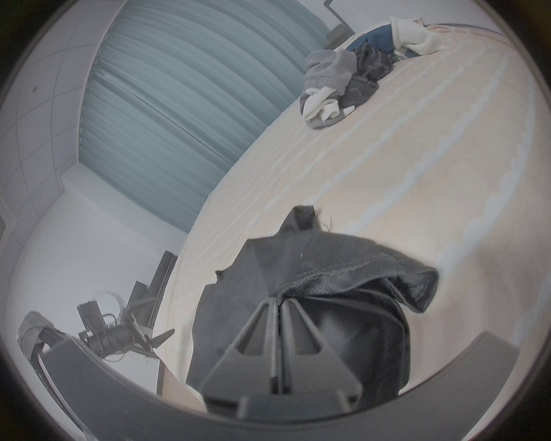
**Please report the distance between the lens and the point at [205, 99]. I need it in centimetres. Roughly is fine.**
112 centimeters

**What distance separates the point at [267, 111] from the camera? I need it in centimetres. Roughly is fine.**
125 centimeters

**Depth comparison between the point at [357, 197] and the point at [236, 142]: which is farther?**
the point at [236, 142]

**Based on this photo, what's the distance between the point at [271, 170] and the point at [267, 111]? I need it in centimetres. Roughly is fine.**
126 centimeters

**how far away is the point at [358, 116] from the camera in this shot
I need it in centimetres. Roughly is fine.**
22 centimeters

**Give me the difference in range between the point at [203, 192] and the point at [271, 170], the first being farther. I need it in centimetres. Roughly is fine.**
148 centimeters

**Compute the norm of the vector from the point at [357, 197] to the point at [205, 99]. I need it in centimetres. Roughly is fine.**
169 centimeters

